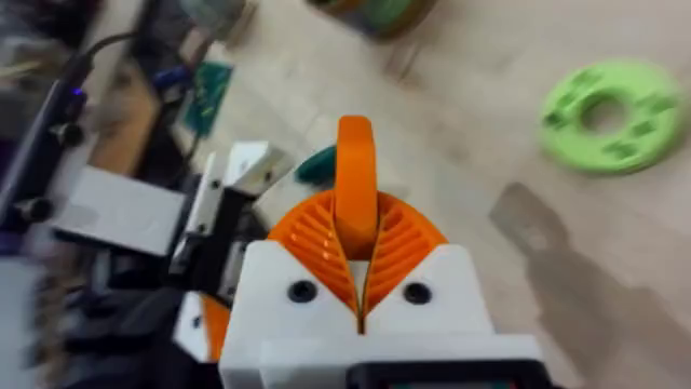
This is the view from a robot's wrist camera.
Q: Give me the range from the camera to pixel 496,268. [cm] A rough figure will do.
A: roughly 34 cm
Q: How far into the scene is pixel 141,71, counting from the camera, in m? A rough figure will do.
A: roughly 1.66 m
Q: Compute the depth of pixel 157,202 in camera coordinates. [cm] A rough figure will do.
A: roughly 34 cm
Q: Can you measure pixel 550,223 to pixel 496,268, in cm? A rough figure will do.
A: roughly 6 cm
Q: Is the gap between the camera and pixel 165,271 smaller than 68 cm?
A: yes
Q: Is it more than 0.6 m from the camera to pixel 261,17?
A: yes
